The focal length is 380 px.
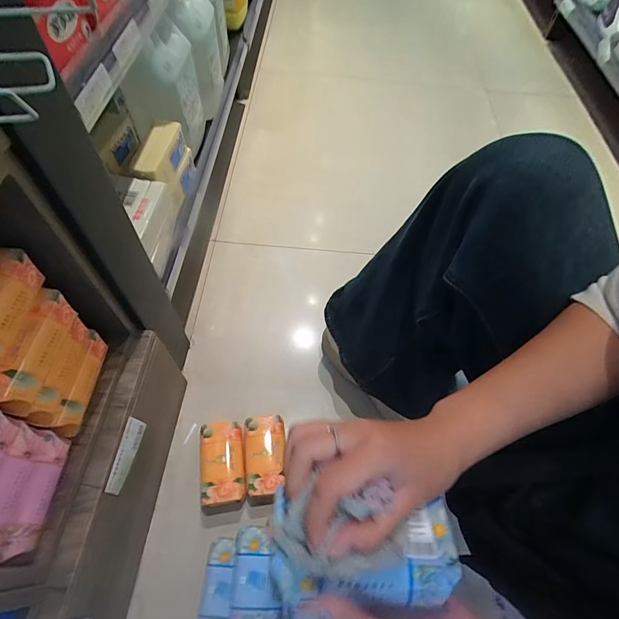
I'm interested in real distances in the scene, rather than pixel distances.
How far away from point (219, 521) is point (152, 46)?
79.6 centimetres

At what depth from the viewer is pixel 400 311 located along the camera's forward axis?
1.652 ft

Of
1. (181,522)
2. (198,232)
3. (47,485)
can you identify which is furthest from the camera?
(198,232)

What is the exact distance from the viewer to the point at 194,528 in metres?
0.597

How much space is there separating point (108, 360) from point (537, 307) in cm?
51.5

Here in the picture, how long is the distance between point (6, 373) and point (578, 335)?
1.661 ft

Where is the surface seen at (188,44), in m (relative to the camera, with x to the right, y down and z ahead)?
(-0.229, -0.503, 0.715)

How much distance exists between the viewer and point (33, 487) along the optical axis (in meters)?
0.382

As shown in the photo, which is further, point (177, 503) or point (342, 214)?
point (342, 214)

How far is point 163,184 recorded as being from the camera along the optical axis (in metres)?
0.620

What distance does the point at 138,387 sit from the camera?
510mm

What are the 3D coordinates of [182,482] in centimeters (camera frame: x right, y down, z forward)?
(-22.0, 29.9, 65.2)

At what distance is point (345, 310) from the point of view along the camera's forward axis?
606 mm

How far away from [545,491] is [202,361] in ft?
1.997

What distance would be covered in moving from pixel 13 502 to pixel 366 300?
459 mm

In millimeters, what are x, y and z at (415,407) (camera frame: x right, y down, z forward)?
(163, 151, 580)

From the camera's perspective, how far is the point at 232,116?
4.114ft

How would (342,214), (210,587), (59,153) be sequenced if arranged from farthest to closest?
1. (342,214)
2. (210,587)
3. (59,153)

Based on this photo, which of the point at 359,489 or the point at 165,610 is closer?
the point at 359,489

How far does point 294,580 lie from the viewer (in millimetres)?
233

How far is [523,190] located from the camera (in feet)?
1.076

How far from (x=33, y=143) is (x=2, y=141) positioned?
0.025 metres

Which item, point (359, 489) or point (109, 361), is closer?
point (359, 489)
